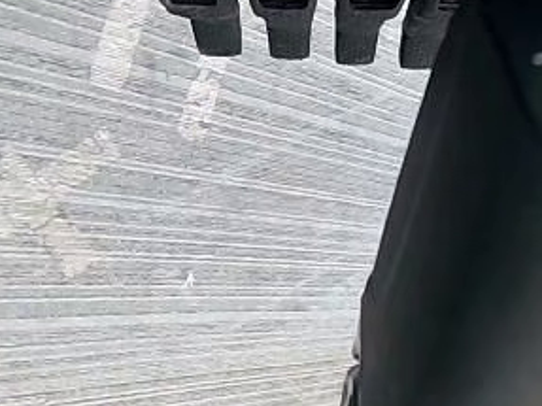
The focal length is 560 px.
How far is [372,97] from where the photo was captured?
0.905 metres

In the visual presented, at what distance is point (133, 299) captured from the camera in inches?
29.94

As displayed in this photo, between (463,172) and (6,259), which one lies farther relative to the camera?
(6,259)

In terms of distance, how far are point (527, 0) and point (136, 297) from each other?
0.759 metres

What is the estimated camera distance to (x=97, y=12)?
2.049 feet

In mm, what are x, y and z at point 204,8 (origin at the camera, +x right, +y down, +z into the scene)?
(-15, -45, 127)

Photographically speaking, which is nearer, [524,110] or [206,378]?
[524,110]

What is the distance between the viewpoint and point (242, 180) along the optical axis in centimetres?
80.5

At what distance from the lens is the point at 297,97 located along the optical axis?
0.817 m

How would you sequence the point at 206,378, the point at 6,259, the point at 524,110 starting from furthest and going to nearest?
the point at 206,378, the point at 6,259, the point at 524,110

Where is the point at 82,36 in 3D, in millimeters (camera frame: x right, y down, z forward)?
(-203, -183, 623)

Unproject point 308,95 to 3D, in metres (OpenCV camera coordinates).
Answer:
(0.059, -0.162, 0.828)

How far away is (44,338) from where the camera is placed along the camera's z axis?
0.708 meters

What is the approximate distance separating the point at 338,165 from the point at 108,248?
14.76 inches

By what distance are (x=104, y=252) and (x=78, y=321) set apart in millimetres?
89

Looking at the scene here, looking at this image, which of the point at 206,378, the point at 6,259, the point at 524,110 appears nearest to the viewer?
the point at 524,110

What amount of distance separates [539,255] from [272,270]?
0.845 metres

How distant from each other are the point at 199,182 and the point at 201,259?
11.2cm

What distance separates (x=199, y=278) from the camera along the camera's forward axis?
810 mm

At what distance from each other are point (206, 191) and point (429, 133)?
73.2 cm

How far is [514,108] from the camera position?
41mm

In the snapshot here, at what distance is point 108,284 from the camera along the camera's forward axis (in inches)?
28.97
